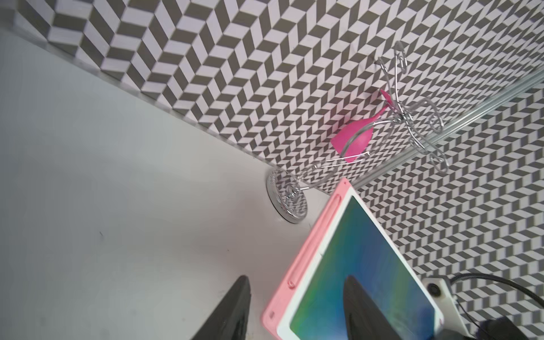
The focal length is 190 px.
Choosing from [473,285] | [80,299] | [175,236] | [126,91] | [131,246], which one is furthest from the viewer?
[473,285]

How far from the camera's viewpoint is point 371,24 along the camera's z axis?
0.33 metres

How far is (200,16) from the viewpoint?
0.27m

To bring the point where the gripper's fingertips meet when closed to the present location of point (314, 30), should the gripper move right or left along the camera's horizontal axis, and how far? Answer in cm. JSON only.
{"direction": "right", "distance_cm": 5.2}

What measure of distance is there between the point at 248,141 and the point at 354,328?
17.34 inches

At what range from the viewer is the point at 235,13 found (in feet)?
0.90

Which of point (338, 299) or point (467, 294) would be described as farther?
point (467, 294)

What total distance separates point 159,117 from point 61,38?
133mm

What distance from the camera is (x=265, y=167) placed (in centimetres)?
54.2

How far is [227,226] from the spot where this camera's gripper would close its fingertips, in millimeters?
263

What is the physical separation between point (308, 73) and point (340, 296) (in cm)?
35.8

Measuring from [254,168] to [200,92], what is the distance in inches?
8.26

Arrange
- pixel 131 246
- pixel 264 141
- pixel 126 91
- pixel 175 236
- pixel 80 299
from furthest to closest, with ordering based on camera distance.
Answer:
pixel 264 141 → pixel 126 91 → pixel 175 236 → pixel 131 246 → pixel 80 299

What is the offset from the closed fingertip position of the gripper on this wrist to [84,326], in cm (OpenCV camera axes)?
(-17.1, 6.8, 6.7)

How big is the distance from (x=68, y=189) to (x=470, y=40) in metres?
0.73

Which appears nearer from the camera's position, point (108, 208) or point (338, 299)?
point (338, 299)

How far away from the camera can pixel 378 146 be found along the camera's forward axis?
673mm

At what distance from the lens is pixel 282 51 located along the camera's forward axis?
1.090 ft

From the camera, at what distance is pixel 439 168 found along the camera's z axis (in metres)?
0.69

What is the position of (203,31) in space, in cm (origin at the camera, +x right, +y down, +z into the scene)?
(-11.8, -20.4, 28.1)

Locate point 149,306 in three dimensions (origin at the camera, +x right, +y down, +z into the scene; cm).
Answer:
(-14.2, 12.7, 20.1)

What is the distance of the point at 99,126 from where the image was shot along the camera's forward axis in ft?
0.86

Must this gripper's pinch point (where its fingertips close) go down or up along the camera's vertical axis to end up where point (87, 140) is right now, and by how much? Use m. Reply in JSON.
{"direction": "up", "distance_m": 0.095}

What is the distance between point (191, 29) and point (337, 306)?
0.37m

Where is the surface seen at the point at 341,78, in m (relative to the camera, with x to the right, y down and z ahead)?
(0.124, -0.199, 0.404)

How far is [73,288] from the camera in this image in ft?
0.55

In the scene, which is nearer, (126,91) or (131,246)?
(131,246)
